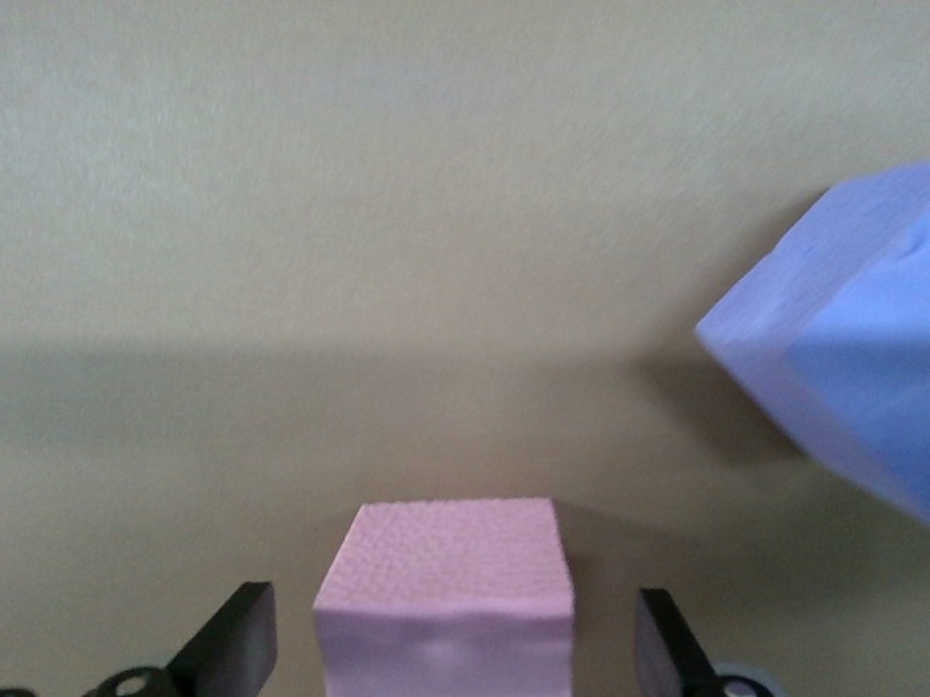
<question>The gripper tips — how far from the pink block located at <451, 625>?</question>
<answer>3.2 centimeters</answer>
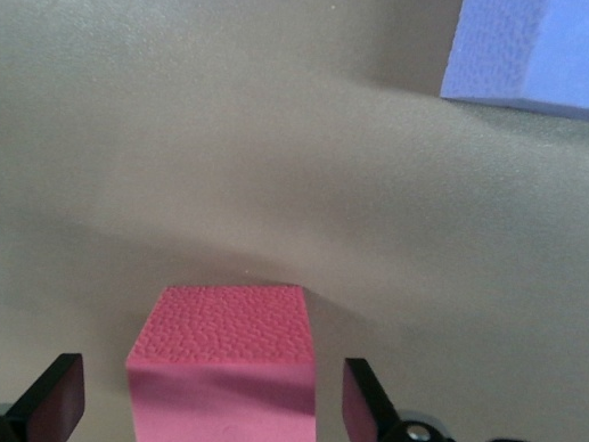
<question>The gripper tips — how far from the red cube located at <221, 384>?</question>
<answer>2.6 centimeters</answer>
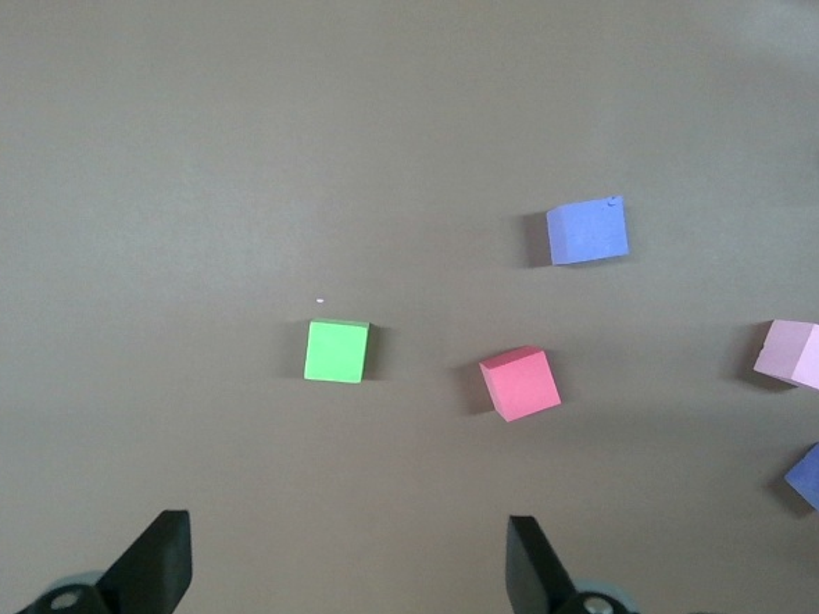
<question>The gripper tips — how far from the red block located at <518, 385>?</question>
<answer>42.5 centimeters</answer>
